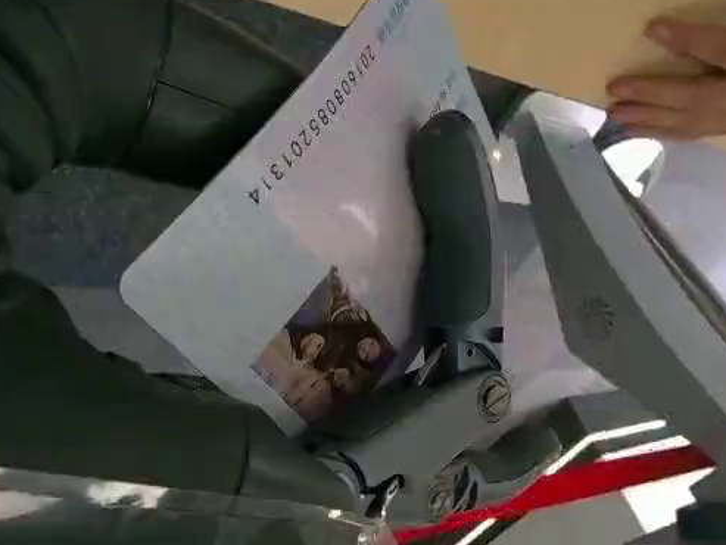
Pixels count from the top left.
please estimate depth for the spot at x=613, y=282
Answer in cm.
approx. 124.7cm

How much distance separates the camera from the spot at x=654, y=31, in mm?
approx. 365mm

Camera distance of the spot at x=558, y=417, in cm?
approx. 327.4cm

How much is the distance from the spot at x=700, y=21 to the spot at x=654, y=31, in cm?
approx. 3.7cm

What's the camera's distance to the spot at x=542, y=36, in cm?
approx. 34.3cm

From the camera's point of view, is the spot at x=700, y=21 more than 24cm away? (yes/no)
yes

